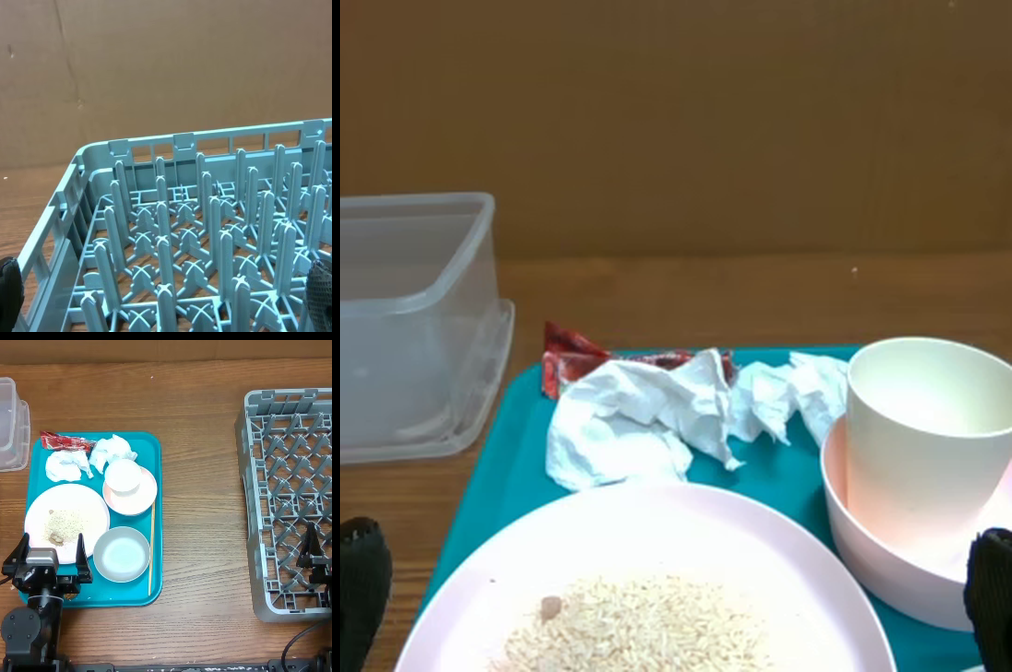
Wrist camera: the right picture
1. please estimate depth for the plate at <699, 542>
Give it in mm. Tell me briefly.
288 mm.
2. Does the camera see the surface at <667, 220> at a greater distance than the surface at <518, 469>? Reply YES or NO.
YES.
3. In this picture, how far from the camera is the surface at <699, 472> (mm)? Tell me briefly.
Roughly 337 mm.
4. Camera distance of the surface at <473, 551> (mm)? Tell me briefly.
Approximately 289 mm.
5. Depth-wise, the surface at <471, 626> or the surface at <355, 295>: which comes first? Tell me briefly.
The surface at <471, 626>.
